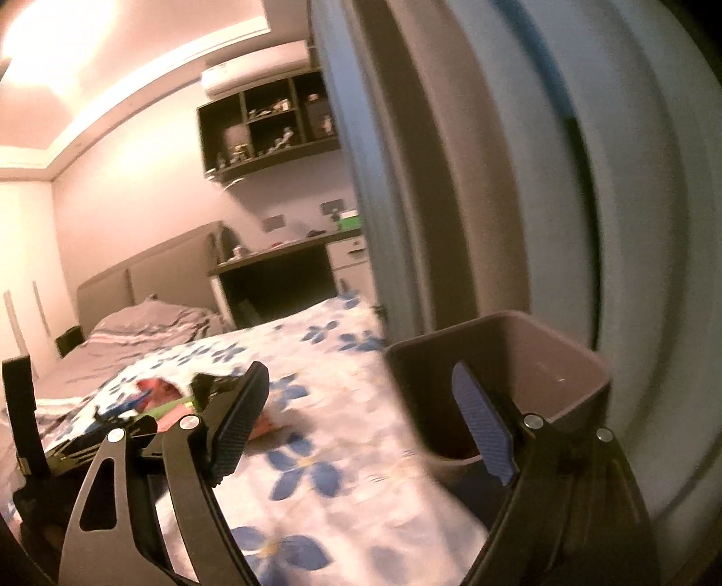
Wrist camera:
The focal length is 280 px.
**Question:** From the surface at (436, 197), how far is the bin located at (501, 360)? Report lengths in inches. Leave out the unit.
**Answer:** 12.2

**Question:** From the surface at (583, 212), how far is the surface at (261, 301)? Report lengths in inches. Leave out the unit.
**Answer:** 73.3

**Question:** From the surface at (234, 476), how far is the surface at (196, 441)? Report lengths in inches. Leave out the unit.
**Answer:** 10.2

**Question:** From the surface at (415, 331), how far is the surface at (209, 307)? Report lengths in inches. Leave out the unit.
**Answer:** 60.6

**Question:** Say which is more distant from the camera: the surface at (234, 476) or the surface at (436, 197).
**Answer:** surface at (436, 197)

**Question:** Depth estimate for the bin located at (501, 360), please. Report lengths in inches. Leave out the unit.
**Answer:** 16.4

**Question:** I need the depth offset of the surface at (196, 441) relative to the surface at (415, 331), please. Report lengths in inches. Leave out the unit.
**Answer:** -26.3

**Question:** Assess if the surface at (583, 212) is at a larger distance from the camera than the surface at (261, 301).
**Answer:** no

